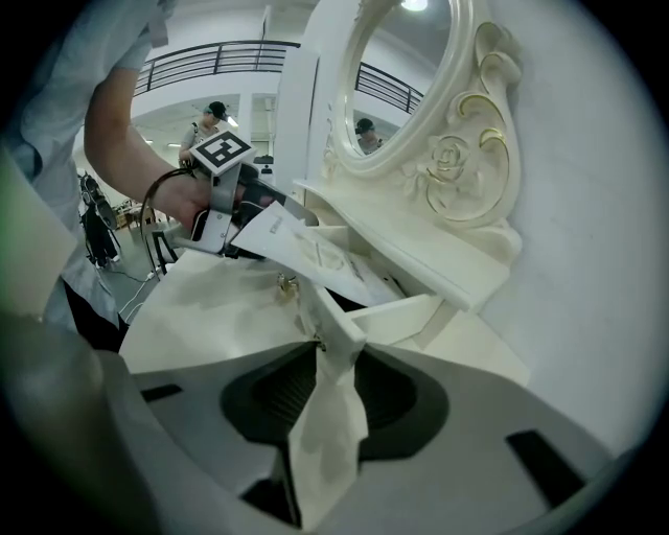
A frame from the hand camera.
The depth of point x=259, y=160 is 193.7 cm.
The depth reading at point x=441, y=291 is 8.9 cm.
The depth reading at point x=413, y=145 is 20.7 cm.
